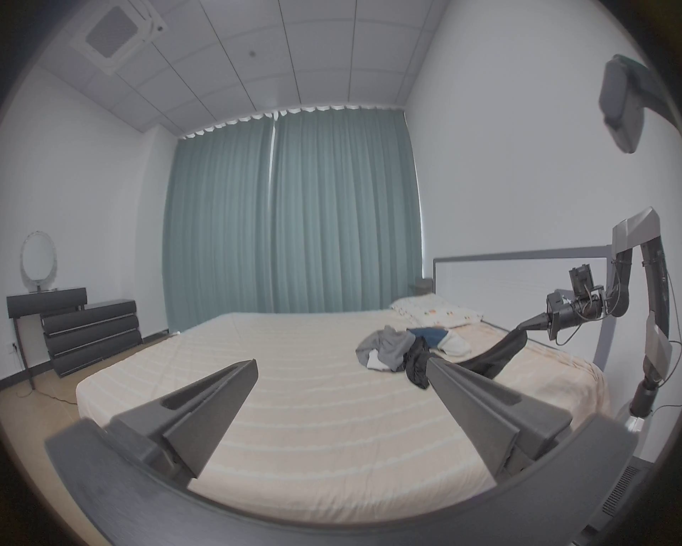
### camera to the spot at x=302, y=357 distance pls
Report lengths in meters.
0.792 m

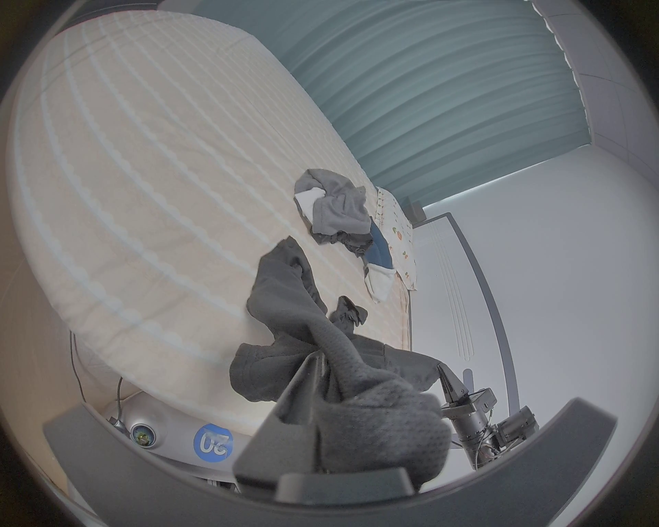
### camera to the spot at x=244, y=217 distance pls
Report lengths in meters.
0.311 m

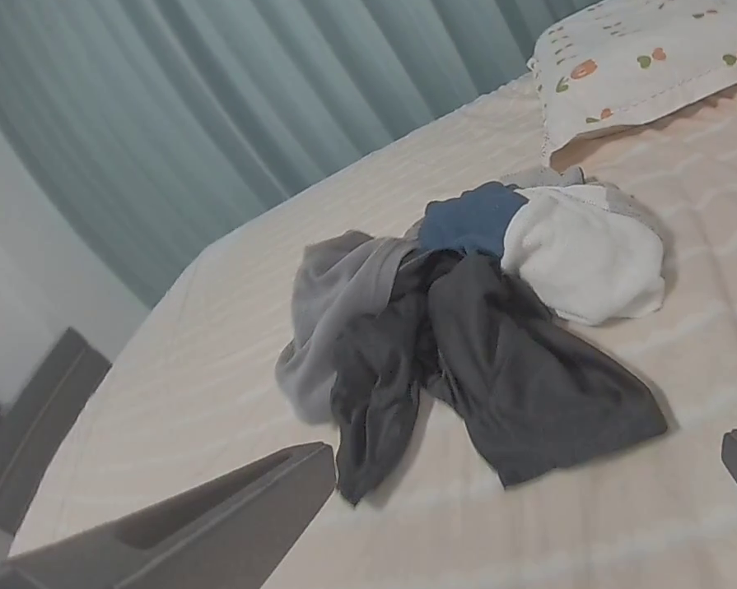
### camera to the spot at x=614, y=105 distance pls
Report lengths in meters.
0.497 m

